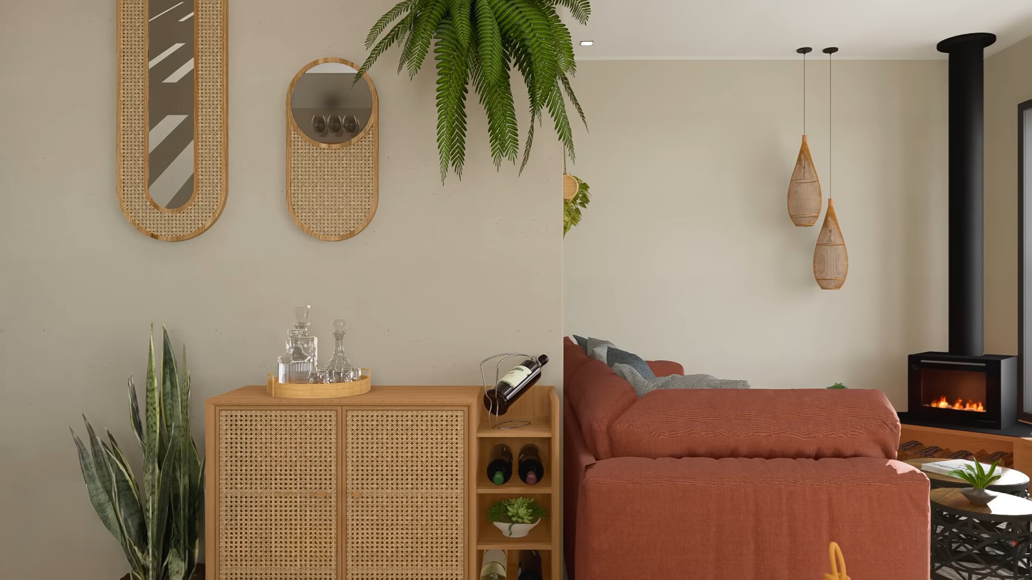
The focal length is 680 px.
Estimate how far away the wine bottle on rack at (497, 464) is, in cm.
220.5
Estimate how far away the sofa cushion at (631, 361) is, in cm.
327.5
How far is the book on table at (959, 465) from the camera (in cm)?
285.9
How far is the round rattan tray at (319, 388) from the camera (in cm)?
214.6
